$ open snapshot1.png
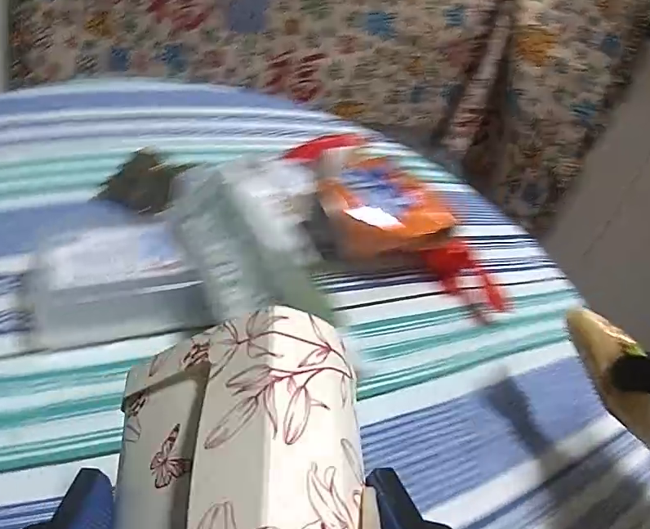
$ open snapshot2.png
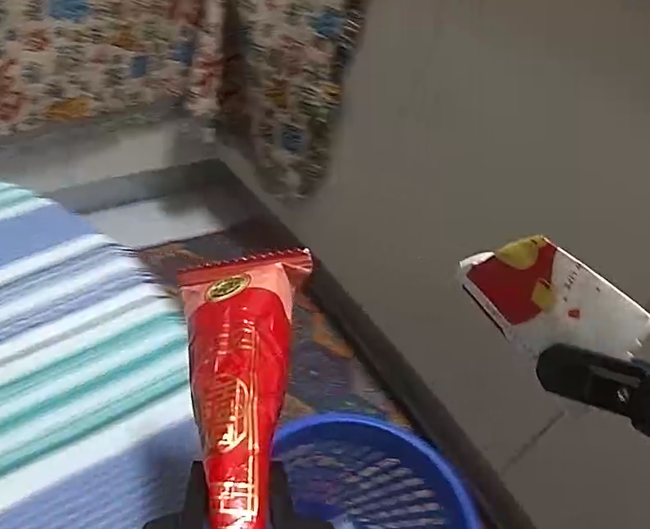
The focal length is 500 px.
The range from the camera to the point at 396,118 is 69.1 centimetres.
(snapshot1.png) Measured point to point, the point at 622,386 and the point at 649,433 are 2.9 centimetres apart.
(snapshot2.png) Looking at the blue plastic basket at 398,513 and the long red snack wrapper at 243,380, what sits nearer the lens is the long red snack wrapper.
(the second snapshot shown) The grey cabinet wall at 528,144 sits 53.7 centimetres from the camera.
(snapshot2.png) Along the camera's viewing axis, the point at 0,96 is 69.5 centimetres out.
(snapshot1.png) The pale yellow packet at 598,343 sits 23.2 centimetres from the camera.
